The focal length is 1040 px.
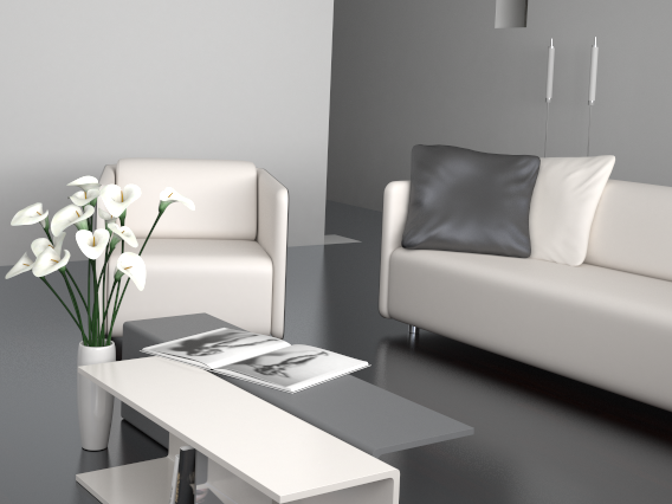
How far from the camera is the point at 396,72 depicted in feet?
27.5

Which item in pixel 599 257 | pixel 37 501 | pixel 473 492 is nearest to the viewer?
pixel 37 501

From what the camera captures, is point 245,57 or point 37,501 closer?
point 37,501

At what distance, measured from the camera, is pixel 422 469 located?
307cm

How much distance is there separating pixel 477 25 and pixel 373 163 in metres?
1.63

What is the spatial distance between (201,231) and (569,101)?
10.8 feet

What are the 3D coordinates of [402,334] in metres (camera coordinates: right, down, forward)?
(0.29, 0.35, 4.61)

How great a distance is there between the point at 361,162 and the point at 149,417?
21.5 feet

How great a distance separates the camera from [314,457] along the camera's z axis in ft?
7.31

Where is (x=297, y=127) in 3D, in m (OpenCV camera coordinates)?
(-0.25, -0.80, 6.62)

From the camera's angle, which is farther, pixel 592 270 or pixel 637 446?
pixel 592 270

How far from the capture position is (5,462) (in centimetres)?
293

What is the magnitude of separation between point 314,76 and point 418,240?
245cm

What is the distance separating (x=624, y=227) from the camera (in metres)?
4.31

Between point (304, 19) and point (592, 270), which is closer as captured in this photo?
point (592, 270)

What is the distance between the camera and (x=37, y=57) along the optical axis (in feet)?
18.3

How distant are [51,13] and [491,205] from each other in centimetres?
272

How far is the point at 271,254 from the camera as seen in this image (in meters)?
4.19

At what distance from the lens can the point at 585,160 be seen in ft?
14.9

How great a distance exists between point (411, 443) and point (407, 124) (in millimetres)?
6141

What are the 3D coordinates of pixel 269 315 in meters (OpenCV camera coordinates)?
(-0.27, 0.25, 4.16)

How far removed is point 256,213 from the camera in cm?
467

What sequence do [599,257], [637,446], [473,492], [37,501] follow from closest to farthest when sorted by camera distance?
1. [37,501]
2. [473,492]
3. [637,446]
4. [599,257]
